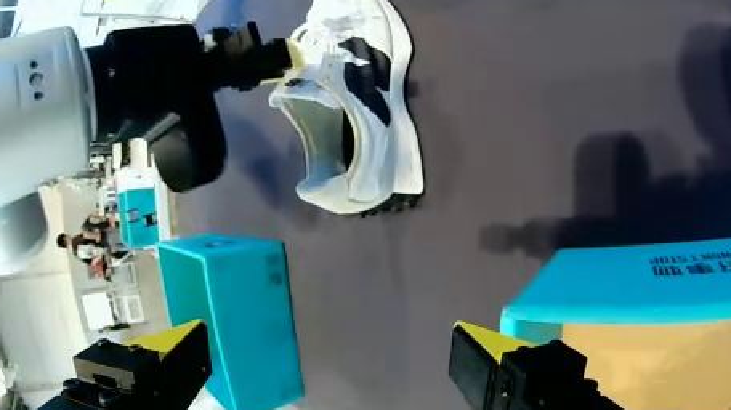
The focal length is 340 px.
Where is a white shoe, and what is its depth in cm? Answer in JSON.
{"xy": [342, 95], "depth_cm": 29.6}
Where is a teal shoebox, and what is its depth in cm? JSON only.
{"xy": [225, 281], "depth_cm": 47.8}
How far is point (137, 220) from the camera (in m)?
1.430
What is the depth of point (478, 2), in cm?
26.8
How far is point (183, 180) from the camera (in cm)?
21.7
